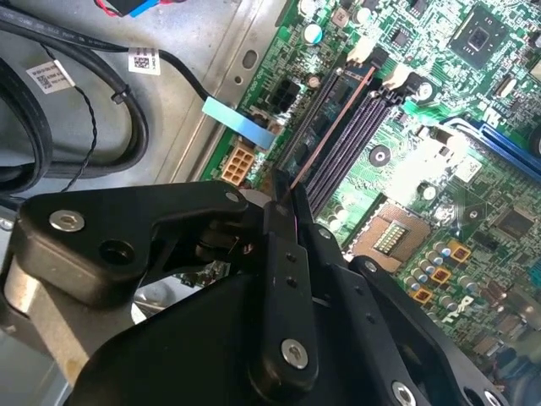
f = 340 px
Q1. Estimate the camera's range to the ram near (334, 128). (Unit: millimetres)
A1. 171 millimetres

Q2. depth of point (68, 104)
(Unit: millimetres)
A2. 174 millimetres

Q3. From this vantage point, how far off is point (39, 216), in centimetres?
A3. 6.7 centimetres

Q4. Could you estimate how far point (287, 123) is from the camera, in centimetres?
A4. 17.2 centimetres

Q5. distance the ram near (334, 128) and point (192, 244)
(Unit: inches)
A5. 4.0 inches

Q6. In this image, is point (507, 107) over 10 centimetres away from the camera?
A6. Yep

